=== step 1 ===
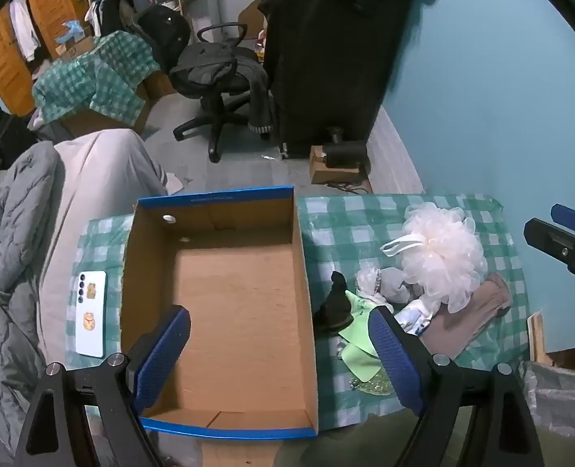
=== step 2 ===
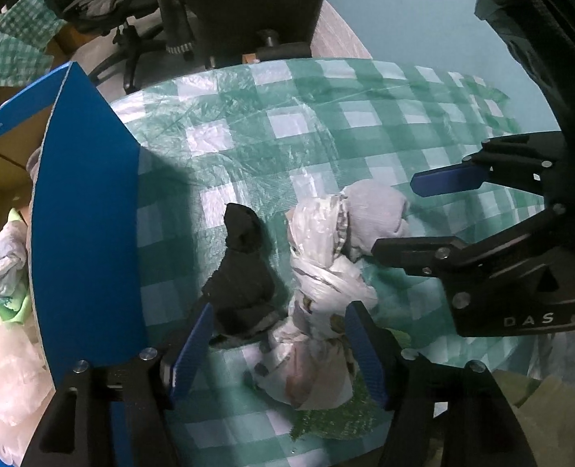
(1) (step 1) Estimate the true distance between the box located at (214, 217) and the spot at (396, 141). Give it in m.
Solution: 0.887 meters
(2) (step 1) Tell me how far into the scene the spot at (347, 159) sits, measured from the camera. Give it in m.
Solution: 1.158 meters
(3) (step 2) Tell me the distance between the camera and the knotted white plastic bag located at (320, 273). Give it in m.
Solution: 0.137 meters
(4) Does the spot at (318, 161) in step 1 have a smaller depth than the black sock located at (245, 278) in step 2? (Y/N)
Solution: N
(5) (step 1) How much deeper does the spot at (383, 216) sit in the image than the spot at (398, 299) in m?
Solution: 0.089 meters
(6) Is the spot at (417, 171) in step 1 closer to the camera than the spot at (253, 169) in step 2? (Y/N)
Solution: N
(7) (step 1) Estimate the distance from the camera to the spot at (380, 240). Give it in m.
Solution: 0.408 meters
